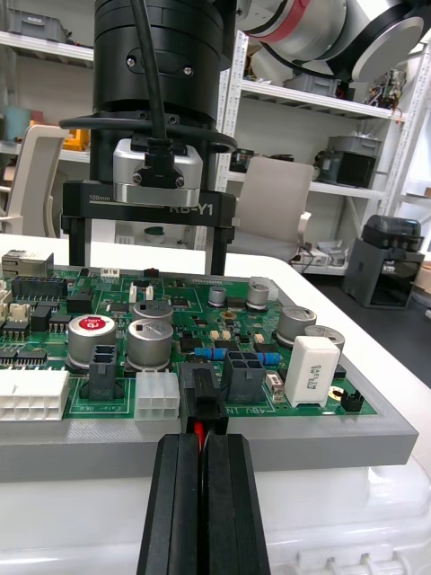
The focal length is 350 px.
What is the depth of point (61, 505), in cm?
11.6
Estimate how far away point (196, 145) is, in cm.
21.4
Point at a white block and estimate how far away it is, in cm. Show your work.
Location: (312, 368)
Edge pixels: (304, 403), (319, 337)
Size in the image = √((319 − 304)² + (403 − 337)²) = 68 px
Physical size ≈ 2.5 cm
Distance from the camera = focal length × physical size / size in the image = 350 × 2.5 / 68 = 12.9 cm
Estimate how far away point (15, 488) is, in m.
0.111
